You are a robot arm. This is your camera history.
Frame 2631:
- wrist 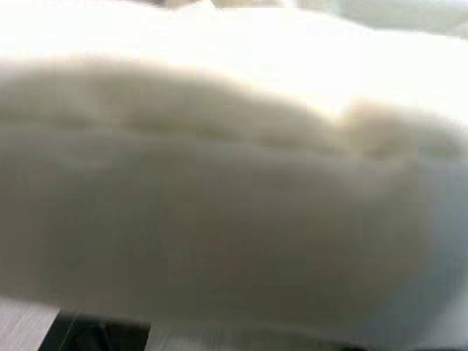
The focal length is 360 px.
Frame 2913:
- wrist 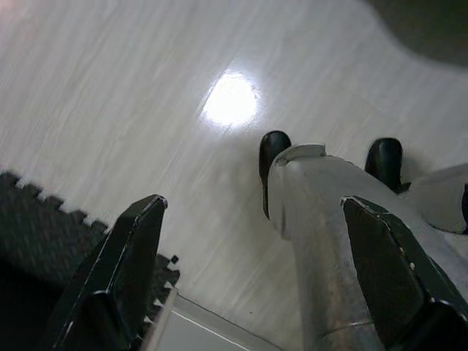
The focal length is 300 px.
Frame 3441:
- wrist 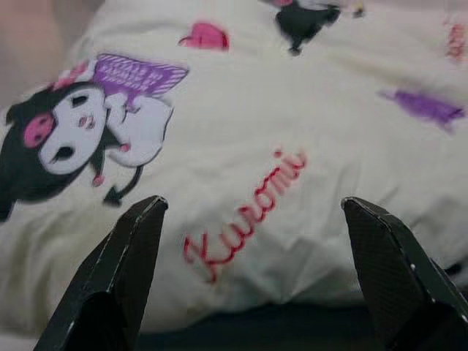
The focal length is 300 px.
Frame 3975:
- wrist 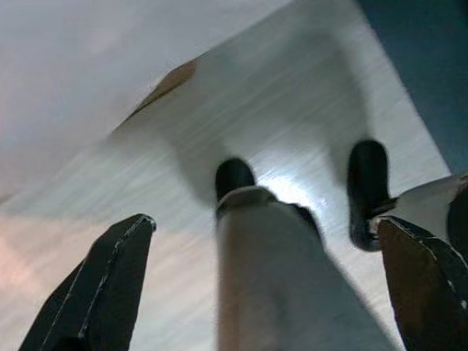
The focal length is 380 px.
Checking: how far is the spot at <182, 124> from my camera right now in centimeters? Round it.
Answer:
60 cm
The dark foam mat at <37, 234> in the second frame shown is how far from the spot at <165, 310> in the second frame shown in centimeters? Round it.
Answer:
34 cm
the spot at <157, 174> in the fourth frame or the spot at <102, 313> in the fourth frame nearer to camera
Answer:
The spot at <102, 313> in the fourth frame
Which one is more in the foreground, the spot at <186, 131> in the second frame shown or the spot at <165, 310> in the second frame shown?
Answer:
The spot at <165, 310> in the second frame shown
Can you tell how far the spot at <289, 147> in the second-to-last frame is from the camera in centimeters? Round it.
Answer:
31 cm
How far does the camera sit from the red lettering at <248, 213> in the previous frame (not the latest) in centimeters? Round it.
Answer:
25 cm
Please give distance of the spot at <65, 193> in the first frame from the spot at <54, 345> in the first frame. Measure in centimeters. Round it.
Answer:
3 cm
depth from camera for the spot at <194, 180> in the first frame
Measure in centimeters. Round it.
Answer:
6 cm
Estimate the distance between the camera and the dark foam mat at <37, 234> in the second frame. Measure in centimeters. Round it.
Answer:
64 cm
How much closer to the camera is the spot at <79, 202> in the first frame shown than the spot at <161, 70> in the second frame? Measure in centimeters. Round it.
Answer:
56 cm
